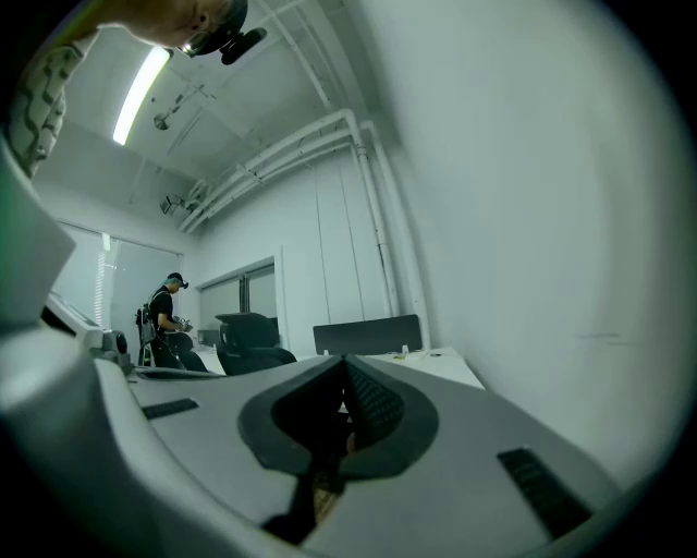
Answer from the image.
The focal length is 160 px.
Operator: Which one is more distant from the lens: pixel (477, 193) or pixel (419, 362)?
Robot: pixel (419, 362)
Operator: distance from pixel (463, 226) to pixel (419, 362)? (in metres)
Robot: 0.75
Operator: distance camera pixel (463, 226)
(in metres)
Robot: 0.70
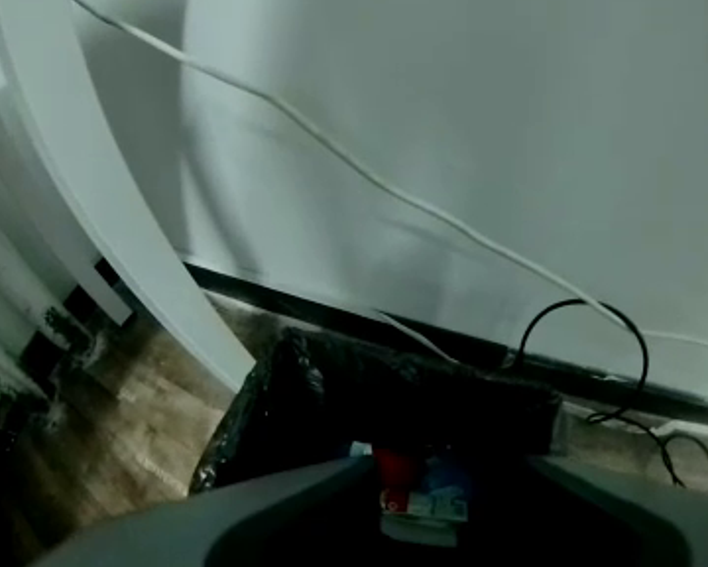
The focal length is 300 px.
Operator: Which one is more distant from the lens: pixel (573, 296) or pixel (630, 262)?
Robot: pixel (573, 296)
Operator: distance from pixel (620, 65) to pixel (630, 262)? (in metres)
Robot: 0.21
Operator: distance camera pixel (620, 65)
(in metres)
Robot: 0.14
